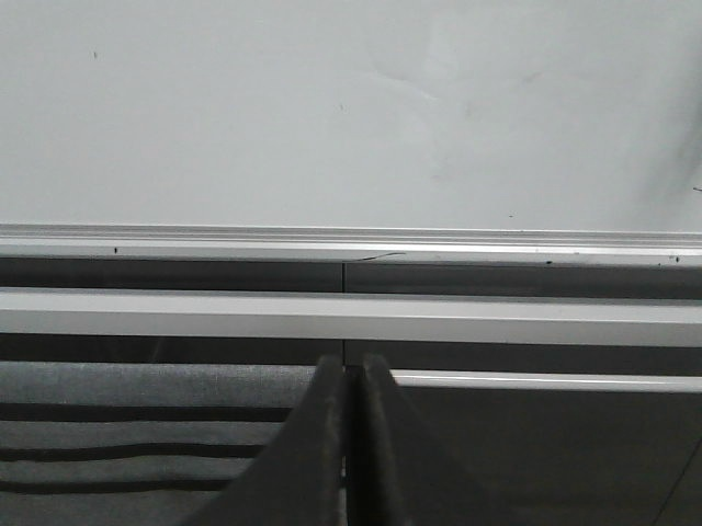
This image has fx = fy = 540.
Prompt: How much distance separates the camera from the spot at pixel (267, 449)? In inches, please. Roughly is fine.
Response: 3 inches, roughly.

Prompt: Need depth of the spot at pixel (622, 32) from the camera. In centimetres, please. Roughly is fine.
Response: I'd estimate 21 centimetres.

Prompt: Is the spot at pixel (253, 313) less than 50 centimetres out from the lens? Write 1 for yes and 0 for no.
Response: 1

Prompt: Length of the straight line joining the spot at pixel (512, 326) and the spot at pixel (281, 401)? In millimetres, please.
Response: They're about 148 millimetres apart.

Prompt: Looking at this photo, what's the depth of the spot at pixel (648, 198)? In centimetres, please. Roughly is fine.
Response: Roughly 26 centimetres from the viewpoint.

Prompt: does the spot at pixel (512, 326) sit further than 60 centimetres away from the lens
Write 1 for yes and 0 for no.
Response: 0

